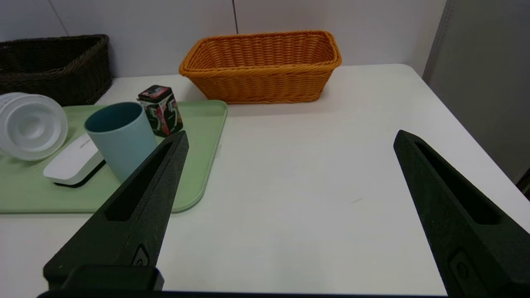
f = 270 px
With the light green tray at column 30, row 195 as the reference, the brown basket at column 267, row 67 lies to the right in the picture.
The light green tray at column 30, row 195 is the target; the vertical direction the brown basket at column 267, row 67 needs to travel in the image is down.
